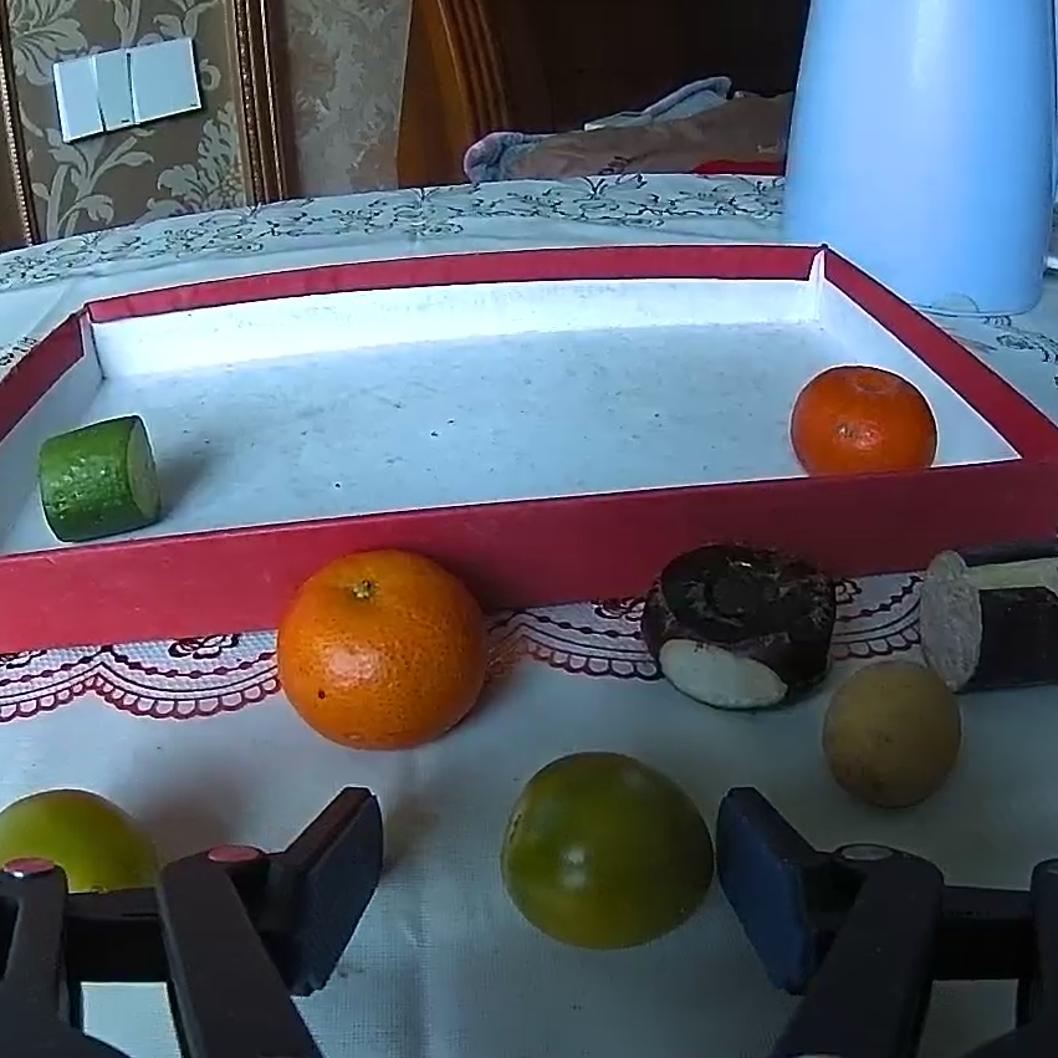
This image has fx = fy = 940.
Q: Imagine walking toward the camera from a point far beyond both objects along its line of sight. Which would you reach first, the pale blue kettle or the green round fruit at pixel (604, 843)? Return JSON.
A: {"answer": "the pale blue kettle"}
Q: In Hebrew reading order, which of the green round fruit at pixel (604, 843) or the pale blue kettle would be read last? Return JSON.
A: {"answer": "the green round fruit"}
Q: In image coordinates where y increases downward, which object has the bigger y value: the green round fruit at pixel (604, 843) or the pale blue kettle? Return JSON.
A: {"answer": "the green round fruit"}
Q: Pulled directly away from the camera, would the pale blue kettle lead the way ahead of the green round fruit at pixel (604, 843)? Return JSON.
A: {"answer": "yes"}
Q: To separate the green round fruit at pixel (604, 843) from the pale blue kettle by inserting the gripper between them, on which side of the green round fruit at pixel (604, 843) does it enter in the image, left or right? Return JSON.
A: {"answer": "right"}
